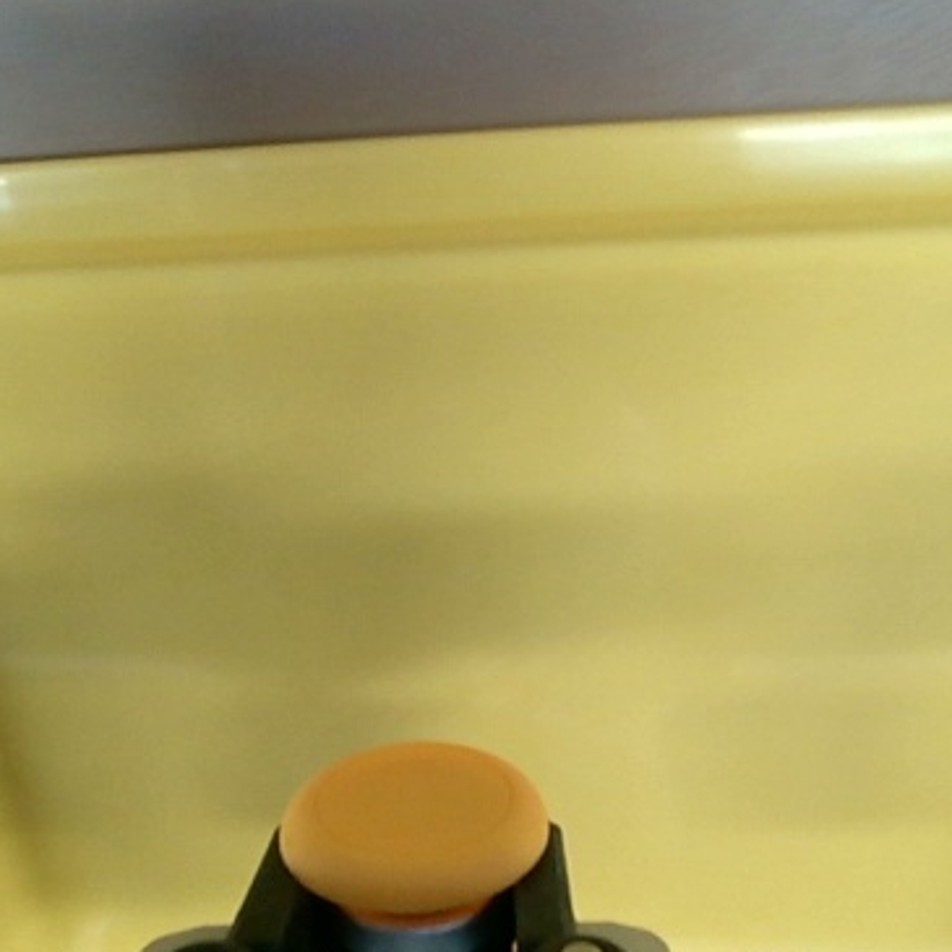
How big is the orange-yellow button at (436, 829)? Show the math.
Actual size ≈ 3.9 cm
Edge pixels: (282, 829), (549, 829)
Size in pixels = 549 - 282 = 267 px
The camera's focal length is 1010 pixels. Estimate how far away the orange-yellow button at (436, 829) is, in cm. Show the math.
Distance = focal length × actual size / size in pixels = 1010 × 3.9 / 267 = 14.8 cm
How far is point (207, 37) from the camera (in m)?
0.19
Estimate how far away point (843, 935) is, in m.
0.27
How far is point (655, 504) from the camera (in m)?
0.22
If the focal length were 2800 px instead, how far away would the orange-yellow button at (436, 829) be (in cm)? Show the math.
Distance = focal length × actual size / size in pixels = 2800 × 3.9 / 267 = 40.9 cm
